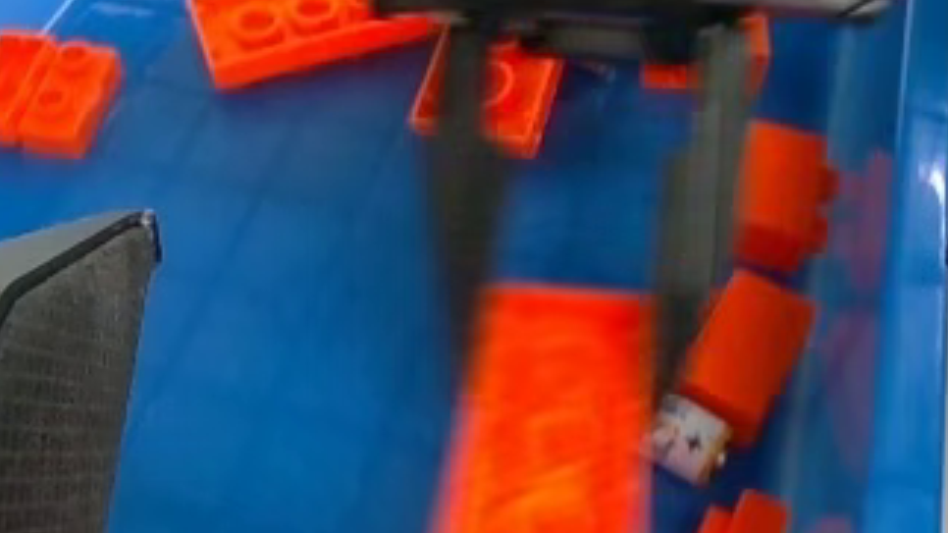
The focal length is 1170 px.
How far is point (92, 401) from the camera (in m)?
0.087
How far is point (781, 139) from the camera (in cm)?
25.5
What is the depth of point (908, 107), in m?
0.208
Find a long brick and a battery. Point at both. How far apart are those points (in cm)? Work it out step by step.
Long brick: at (540, 454), depth: about 21.8 cm
Battery: at (690, 437), depth: about 21.9 cm
Difference in the image plane: about 2.9 cm
Depth difference = 21.9 - 21.8 = 0.1 cm
Distance = sqrt(difference in the image plane^2 + depth difference^2) = sqrt(2.9^2 + 0.1^2) = 2.9 cm
